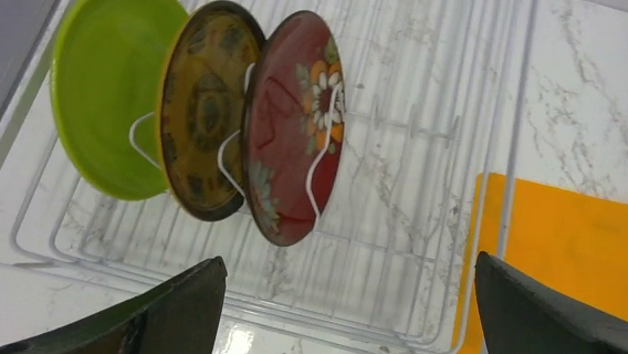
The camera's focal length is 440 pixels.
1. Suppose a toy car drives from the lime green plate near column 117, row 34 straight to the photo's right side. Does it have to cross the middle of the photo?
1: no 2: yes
2
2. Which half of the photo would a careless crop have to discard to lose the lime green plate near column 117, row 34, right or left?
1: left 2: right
1
